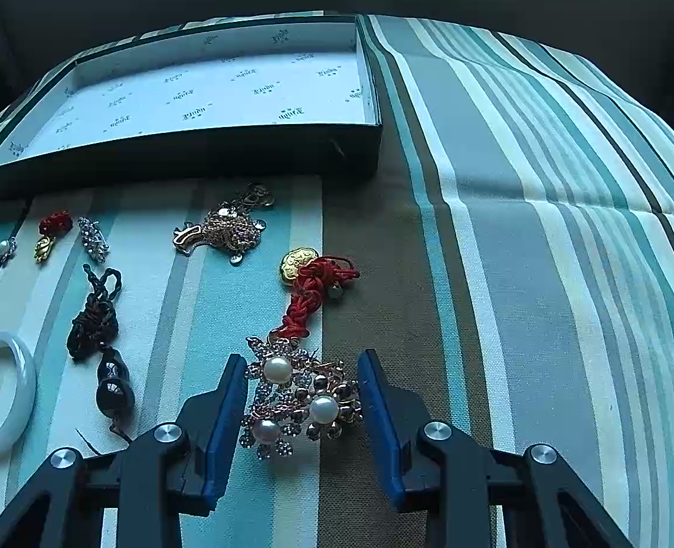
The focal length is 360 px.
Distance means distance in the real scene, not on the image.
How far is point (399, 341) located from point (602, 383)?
107 millimetres

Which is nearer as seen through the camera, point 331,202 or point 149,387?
point 149,387

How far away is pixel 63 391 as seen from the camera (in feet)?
0.419

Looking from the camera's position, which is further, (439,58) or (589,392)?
(439,58)

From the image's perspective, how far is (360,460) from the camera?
0.397ft

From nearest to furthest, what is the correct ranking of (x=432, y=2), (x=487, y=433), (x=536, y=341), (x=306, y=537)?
(x=306, y=537)
(x=487, y=433)
(x=536, y=341)
(x=432, y=2)

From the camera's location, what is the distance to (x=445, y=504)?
5.7cm

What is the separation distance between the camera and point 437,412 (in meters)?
0.131

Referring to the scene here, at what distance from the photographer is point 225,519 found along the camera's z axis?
10.6cm

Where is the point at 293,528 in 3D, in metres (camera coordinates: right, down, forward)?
(-0.014, 0.091, 0.106)

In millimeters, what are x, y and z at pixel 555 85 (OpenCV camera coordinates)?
(246, -204, 307)

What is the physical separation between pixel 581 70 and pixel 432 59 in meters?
0.314

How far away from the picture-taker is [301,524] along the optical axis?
0.107 meters

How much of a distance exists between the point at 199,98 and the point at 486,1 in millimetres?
724

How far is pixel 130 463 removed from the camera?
6.1cm

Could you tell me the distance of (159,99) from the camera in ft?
0.868

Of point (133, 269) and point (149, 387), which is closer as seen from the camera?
point (149, 387)

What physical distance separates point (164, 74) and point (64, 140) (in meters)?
0.123

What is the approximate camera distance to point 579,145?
239 millimetres

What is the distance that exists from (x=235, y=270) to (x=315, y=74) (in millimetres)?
207

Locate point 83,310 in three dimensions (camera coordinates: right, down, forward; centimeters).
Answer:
(-12.9, 1.9, 15.2)

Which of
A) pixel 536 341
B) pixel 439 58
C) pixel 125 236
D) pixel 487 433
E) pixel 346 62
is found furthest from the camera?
pixel 439 58

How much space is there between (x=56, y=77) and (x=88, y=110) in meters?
0.087
